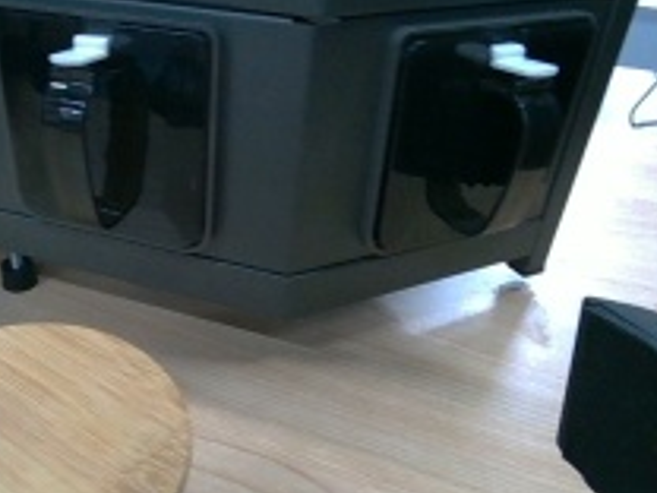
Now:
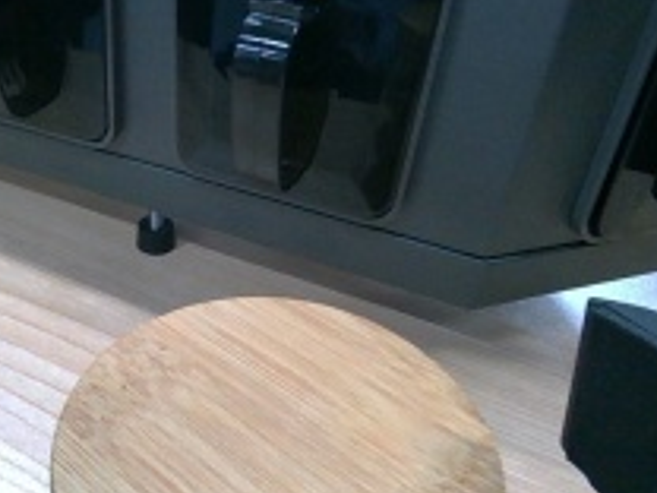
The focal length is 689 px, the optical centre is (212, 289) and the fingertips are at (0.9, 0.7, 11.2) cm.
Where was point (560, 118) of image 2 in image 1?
[327, 153]
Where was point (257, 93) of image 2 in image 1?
[70, 146]
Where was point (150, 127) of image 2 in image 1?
out of view
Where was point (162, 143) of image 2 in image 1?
[7, 192]
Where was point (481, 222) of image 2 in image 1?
[280, 245]
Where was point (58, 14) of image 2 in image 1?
out of view
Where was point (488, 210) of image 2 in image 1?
[281, 234]
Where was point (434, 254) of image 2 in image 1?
[247, 274]
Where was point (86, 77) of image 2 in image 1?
out of view
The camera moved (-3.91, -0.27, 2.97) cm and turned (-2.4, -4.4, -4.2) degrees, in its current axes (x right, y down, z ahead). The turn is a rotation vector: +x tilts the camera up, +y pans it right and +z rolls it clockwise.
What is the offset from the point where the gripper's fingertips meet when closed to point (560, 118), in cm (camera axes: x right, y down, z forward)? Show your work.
Same point in image 1: (327, 153)
Lens distortion: small
Corrected for the turn = (327, 153) rotated by (2.4, 4.4, 4.2) degrees = (395, 131)
Shift in x = 395 - 560 = -165 px
Pixels from centre = 395 - 212 = 183 px
Depth = (focal length · move right - pixels from centre · move ahead) / shift = (689 · (-3.91) - 183 · 2.97) / (-165) = (-2693.99 - 543.51) / (-165) = -3237.5 / (-165) = 19.6 cm
Right of the camera = (x - centre x) · depth / focal length = (560 - 212) · 19.6 / 689 = 9.9 cm
Down from the camera = (y - centre y) · depth / focal length = (118 - 289) · 19.6 / 689 = -4.9 cm
Offset = (right, down, depth) - fingertips = (9.9, -4.9, 19.6) - (0.9, 0.7, 11.2) = (9.0, -5.6, 8.4) cm
Between the fingers? no
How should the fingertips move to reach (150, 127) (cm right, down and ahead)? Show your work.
Same point in image 1: out of view, so can't triangulate
Depth by eye ≈ 25.3 cm
Right of the camera = (x - centre x) · depth / focal length = (150 - 212) · 25.3 / 689 = -2.3 cm
Down from the camera = (y - centre y) · depth / focal length = (127 - 289) · 25.3 / 689 = -5.9 cm
Offset = (right, down, depth) - fingertips = (-2.3, -5.9, 25.3) - (0.9, 0.7, 11.2) = (-3.2, -6.6, 14.1) cm
Between the fingers? no
